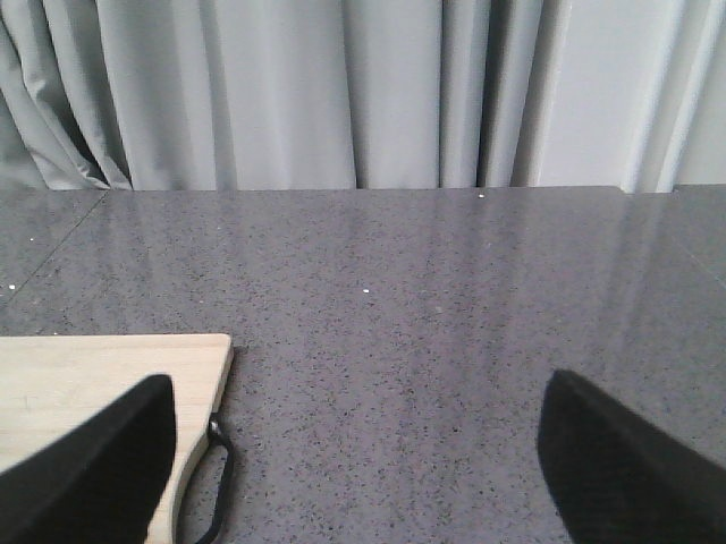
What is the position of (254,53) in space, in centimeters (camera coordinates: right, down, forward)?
(-13.4, -24.5, 66.3)

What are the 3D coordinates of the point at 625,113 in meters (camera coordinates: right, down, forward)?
(0.319, -0.181, 0.692)

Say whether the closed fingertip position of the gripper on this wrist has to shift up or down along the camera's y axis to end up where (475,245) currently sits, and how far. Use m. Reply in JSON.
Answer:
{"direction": "up", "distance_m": 0.048}

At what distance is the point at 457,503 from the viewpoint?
1.083 feet

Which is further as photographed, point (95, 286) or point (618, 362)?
point (95, 286)

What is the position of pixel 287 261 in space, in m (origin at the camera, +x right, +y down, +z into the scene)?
(-0.083, 0.001, 0.573)

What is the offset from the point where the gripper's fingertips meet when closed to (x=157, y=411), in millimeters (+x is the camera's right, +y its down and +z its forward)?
(-39, -4, -15)

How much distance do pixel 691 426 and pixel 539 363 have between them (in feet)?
0.35

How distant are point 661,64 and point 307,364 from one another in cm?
53.8

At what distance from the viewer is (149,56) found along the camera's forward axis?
25.66 inches

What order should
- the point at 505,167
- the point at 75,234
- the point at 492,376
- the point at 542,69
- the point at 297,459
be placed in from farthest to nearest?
1. the point at 505,167
2. the point at 542,69
3. the point at 75,234
4. the point at 492,376
5. the point at 297,459

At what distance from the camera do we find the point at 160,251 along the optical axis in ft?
1.94

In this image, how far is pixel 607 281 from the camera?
0.54m

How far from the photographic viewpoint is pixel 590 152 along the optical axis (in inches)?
28.30

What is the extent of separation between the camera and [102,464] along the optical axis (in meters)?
0.08

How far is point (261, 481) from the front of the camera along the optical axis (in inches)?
13.44

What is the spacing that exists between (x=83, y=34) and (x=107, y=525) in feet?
2.20

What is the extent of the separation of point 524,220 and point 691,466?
596 millimetres

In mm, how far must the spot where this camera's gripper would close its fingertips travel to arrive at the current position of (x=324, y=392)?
300

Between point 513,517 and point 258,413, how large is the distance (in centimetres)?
17.9

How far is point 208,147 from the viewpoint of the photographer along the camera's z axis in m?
0.72

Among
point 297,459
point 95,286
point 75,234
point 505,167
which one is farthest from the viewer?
point 505,167

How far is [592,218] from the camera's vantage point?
26.01 inches

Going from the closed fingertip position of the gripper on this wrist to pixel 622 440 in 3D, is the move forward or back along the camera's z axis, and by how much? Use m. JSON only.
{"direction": "back", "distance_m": 0.030}

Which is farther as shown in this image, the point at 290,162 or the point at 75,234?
the point at 290,162

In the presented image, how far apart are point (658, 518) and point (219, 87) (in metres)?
0.70

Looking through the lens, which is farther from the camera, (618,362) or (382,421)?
(618,362)
